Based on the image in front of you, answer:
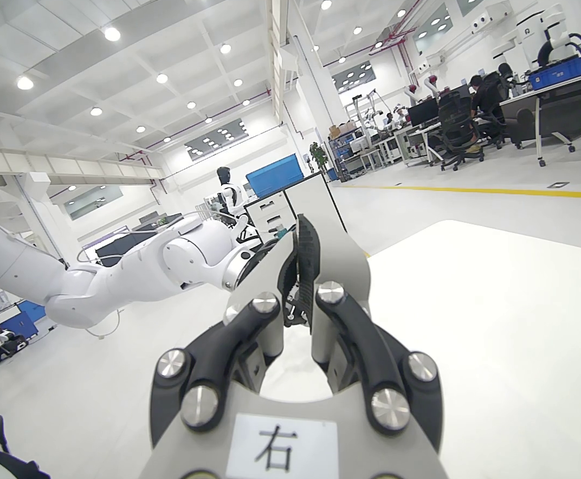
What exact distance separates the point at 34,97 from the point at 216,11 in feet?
9.003

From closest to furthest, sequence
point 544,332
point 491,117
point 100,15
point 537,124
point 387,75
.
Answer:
point 544,332
point 537,124
point 100,15
point 491,117
point 387,75

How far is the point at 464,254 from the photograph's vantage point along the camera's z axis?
1.522 ft

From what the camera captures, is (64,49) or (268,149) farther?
(268,149)

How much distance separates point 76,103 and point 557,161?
6146mm

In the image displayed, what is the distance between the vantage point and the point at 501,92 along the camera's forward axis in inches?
128.84

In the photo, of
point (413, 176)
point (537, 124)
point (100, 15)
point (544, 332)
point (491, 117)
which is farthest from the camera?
point (413, 176)

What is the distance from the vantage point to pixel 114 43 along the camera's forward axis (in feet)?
9.683

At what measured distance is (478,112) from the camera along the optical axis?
3.668 m

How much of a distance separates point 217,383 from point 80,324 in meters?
0.556

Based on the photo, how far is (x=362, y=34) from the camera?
5.304 metres

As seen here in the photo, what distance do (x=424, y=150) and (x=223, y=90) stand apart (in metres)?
4.269

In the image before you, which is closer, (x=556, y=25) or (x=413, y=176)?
(x=556, y=25)

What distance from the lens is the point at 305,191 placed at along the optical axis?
238.7 centimetres

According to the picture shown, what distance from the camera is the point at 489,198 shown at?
2332 mm

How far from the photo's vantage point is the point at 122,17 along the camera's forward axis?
2.671m

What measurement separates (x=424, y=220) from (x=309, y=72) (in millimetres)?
3518

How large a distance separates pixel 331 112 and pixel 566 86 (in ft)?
11.206

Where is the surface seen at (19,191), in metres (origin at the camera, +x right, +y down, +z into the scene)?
(-4.617, -0.809, 4.016)

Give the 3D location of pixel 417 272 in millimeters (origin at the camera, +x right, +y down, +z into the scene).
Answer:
(236, 60, 480)

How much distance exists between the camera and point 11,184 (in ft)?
12.886

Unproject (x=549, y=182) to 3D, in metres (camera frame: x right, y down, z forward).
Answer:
(2.133, -0.462, 2.016)

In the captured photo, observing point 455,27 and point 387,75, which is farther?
point 387,75
